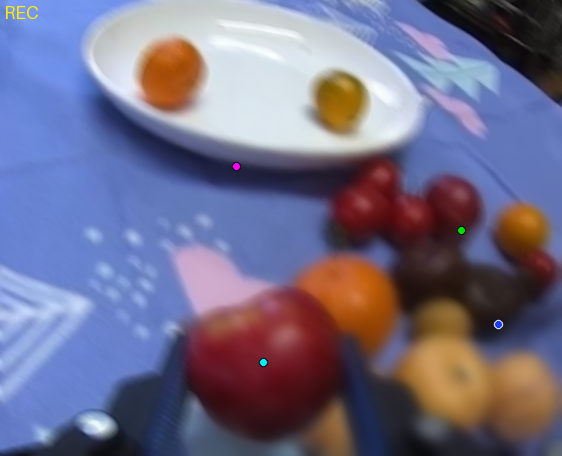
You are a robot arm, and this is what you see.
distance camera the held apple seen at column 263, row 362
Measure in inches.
3.8

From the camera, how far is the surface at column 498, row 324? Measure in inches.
8.0

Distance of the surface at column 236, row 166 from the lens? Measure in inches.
10.0

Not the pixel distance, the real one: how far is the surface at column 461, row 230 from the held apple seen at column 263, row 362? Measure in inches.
7.4

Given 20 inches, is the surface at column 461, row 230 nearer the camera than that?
yep

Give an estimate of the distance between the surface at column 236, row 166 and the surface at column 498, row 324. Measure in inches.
6.6

